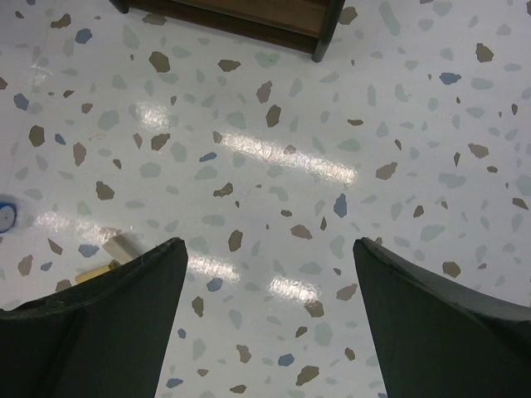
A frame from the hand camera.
To grasp the brown organiser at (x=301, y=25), the jaws have to slide right.
The forward distance from the fingertips along the gripper's pointing direction to the brown organiser is 18.4 centimetres.
